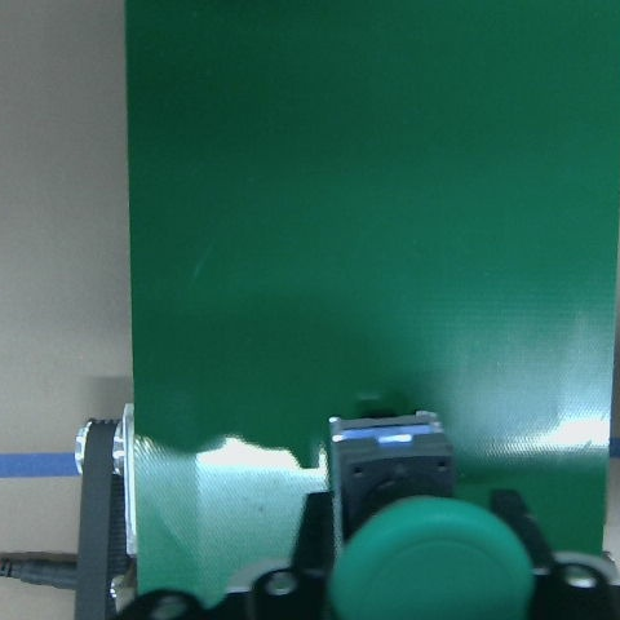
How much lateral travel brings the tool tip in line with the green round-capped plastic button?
Roughly 0.1 cm right for the green round-capped plastic button.
